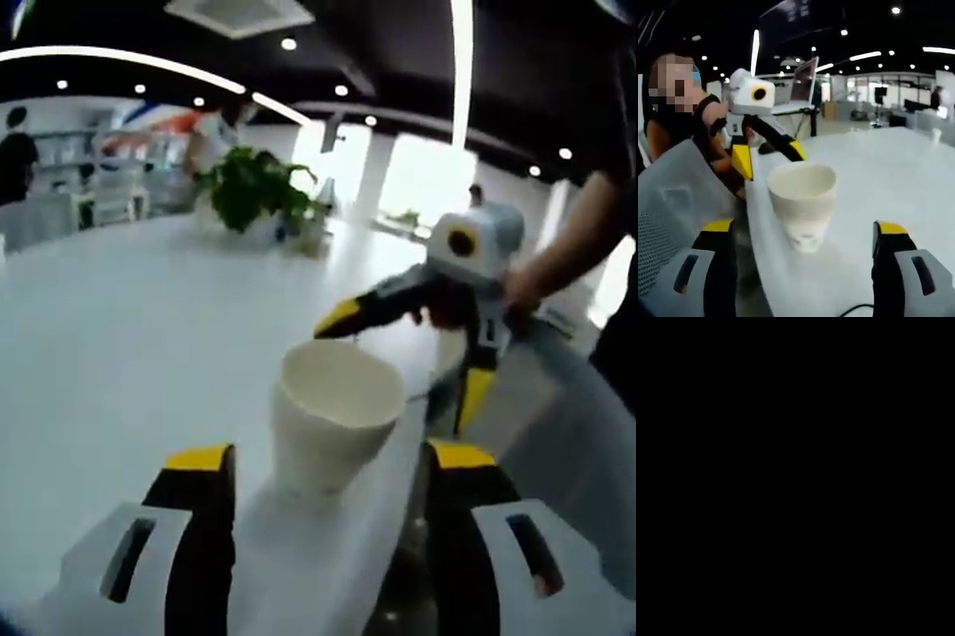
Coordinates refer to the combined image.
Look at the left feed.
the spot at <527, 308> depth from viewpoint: 9.4 inches.
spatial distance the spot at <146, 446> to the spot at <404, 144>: 228.1 inches.
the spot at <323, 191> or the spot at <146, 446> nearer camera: The spot at <146, 446>.
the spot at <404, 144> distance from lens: 176.5 inches.
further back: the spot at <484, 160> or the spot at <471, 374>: The spot at <484, 160>.
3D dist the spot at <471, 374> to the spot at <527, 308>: 5.2 inches.
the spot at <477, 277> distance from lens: 8.0 inches.
